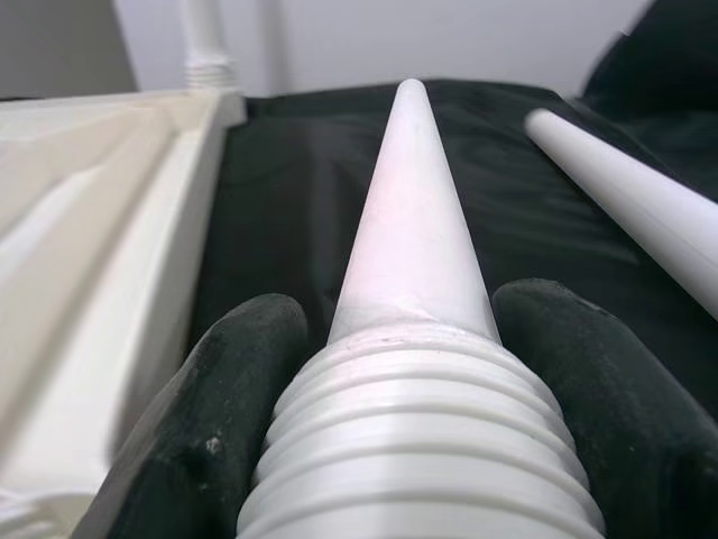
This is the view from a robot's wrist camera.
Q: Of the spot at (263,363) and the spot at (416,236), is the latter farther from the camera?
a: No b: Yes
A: b
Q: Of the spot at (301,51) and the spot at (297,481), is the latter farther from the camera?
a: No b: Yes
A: a
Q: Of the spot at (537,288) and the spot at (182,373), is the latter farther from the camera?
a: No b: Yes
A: a
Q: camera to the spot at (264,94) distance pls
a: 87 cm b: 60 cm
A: b
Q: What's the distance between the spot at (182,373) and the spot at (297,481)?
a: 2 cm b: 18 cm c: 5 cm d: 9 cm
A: a
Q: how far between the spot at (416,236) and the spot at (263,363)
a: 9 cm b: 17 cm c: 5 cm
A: c
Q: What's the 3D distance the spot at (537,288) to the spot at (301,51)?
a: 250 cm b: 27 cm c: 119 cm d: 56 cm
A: d
